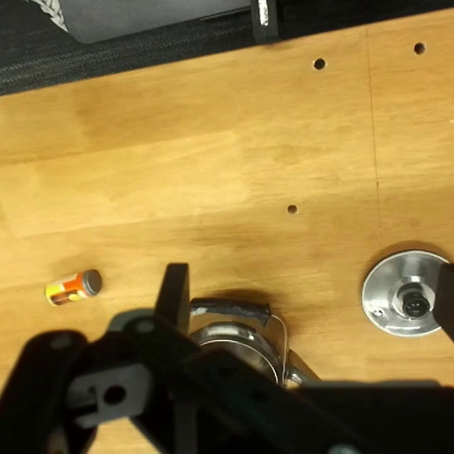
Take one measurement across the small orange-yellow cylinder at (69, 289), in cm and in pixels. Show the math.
Real span ≈ 6.2 cm
Edges: (47, 298), (101, 279)
Span in pixels = sqrt((101 - 47)^2 + (298 - 279)^2) = 57 px
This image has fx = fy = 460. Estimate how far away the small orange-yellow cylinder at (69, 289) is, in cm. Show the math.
Depth = focal length * real span / span in pixels = 460 * 6.2 / 57 = 50.0 cm
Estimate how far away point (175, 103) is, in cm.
43.0
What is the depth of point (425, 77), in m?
0.388
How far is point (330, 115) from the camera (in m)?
0.411
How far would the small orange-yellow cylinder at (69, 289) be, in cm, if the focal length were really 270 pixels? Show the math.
Depth = focal length * real span / span in pixels = 270 * 6.2 / 57 = 29.4 cm
